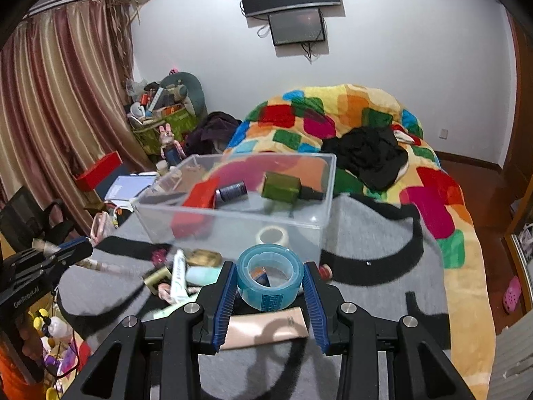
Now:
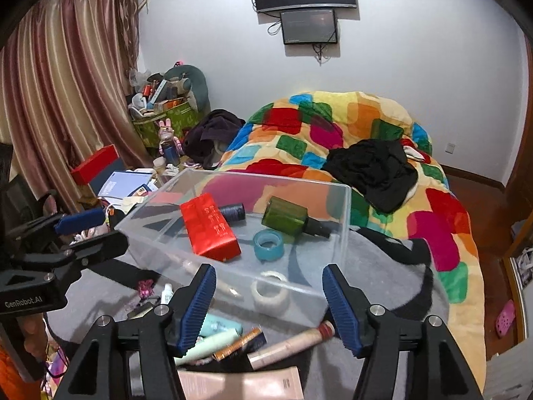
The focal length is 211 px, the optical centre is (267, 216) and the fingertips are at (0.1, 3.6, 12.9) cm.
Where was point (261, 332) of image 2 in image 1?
[265, 273]
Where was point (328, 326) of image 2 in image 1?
[326, 268]
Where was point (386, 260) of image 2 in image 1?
[375, 215]
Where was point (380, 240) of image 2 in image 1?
[369, 201]
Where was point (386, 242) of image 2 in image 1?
[375, 203]
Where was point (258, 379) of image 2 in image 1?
[264, 320]
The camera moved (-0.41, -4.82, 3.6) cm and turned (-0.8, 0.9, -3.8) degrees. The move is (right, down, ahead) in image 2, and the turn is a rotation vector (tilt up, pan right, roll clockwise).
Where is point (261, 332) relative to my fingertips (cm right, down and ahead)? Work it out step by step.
In image 1: (265, 273)
Lens distortion: too large to triangulate
Depth ≈ 16.3 cm
Right of the camera ≈ -0.4 cm
Down from the camera ≈ 10.1 cm
From the fingertips = (right, down, depth) - fingertips = (-0.4, 10.1, 16.3) - (0.1, 3.6, 12.9) = (-0.5, 6.5, 3.4) cm
Between the fingers? no
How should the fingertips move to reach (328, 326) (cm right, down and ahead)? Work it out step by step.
In image 1: (326, 268)
Lens distortion: too large to triangulate
Depth ≈ 17.2 cm
Right of the camera ≈ 5.7 cm
Down from the camera ≈ 10.2 cm
From the fingertips = (right, down, depth) - fingertips = (5.7, 10.2, 17.2) - (0.1, 3.6, 12.9) = (5.6, 6.6, 4.3) cm
Between the fingers? no
